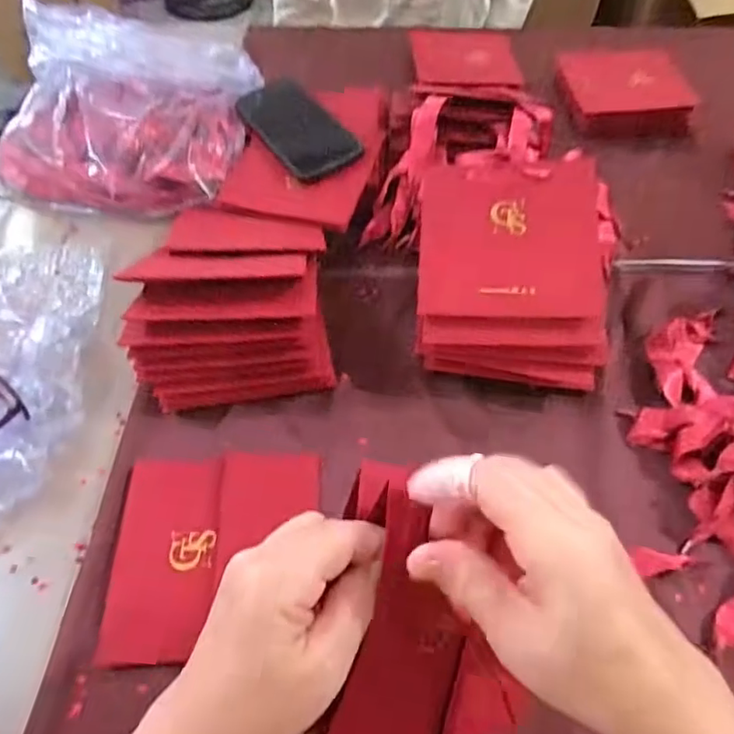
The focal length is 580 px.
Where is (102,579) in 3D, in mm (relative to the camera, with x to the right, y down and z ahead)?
(-178, 143, 390)

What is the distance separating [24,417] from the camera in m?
0.455

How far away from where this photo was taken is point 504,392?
1.627 ft

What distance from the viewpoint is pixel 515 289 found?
0.463 metres

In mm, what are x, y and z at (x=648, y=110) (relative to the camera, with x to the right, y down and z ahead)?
(341, -311, 713)

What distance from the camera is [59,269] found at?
0.575 m

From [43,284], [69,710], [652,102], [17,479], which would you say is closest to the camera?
[69,710]

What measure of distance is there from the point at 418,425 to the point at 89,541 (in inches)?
10.12

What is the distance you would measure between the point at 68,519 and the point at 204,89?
0.472 meters

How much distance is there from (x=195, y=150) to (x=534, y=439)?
429 mm

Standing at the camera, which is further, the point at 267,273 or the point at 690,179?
the point at 690,179

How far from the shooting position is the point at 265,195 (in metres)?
0.596

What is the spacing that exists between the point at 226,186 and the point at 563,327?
14.49 inches

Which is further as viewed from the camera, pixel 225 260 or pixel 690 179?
pixel 690 179

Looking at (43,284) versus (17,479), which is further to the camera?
(43,284)

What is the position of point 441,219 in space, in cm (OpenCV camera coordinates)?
(6.1, -12.2, 48.5)

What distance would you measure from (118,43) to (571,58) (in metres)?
0.558

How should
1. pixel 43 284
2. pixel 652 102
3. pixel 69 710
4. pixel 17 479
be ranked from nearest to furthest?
1. pixel 69 710
2. pixel 17 479
3. pixel 43 284
4. pixel 652 102

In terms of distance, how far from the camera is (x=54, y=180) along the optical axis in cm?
62.0

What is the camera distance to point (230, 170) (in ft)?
2.014

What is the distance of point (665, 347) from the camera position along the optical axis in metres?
0.510

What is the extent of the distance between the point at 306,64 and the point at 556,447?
676 millimetres

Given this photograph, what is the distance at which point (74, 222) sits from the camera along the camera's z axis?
23.94 inches
